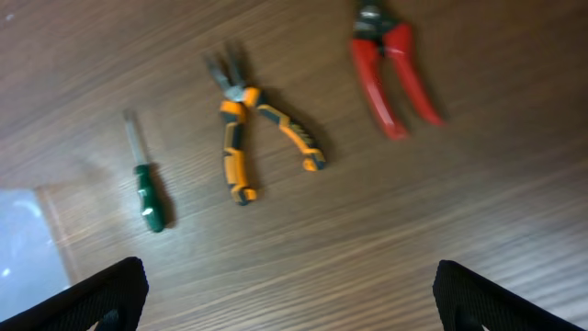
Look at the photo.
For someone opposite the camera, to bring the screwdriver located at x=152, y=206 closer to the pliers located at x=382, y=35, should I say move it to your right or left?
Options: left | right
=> left
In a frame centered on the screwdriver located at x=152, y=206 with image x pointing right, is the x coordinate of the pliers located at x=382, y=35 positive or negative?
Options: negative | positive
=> positive
